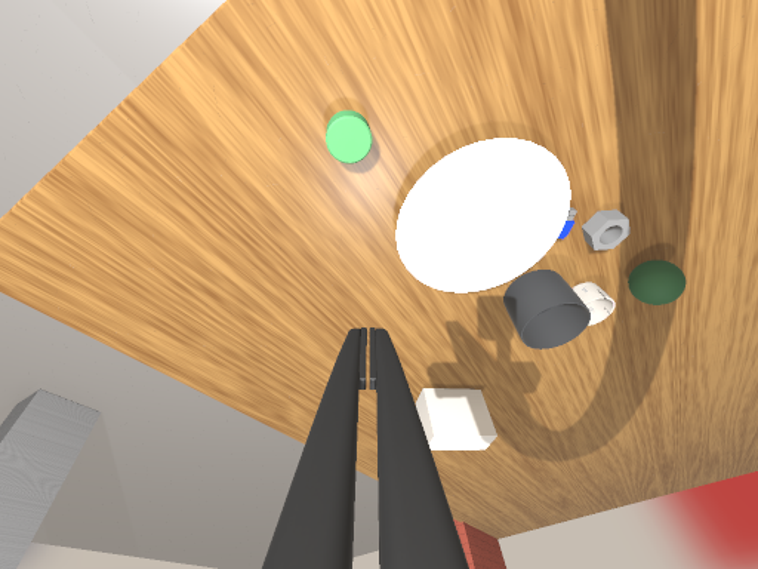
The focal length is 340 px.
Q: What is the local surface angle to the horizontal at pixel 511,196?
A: 0 degrees
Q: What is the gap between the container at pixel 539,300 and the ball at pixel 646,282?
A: 2.8 inches
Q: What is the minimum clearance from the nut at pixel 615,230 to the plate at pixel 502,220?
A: 1.4 inches
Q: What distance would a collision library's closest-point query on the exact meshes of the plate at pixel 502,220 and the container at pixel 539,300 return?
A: 0.9 inches
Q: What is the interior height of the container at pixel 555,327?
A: 2.1 inches
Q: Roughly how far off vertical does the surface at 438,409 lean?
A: 0 degrees
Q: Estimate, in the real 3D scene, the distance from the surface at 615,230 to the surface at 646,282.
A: 3.2 inches
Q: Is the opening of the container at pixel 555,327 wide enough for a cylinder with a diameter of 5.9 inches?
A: nope
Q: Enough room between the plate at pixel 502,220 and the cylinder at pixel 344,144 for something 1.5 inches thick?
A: yep
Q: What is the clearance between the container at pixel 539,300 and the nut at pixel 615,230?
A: 1.9 inches
